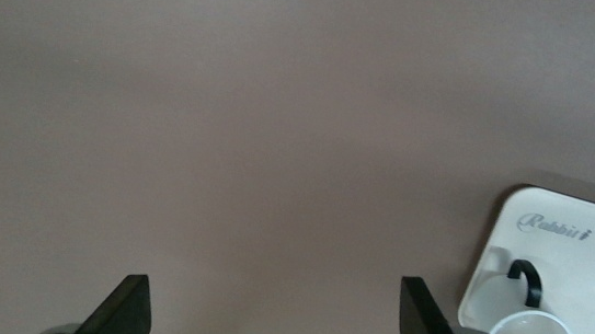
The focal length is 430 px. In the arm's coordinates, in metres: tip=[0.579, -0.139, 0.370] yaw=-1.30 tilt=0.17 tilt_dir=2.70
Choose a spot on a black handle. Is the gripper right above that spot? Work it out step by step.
Black handle: at (521, 266)
Where the gripper would land: (327, 124)
Gap right in the picture ~ 0.231 m
Gap up in the picture ~ -0.163 m
Picture right, in the arm's axes = (cos(yaw), sin(yaw)) = (cos(-1.30), sin(-1.30)) = (0.267, -0.964)
Picture up, in the arm's axes = (-sin(yaw), cos(yaw)) = (0.964, 0.267)
Move = gap right * picture right + gap up * picture up = 0.231 * (0.267, -0.964) + (-0.163) * (0.964, 0.267) = (-0.095, -0.266) m
Target = tip + move = (0.579, -0.139) + (-0.095, -0.266) = (0.484, -0.405) m
Length of the move = sqrt((-0.095)**2 + (-0.266)**2) = 0.282 m
Lined up (within 0.02 m)? 0.282 >= 0.02, so no
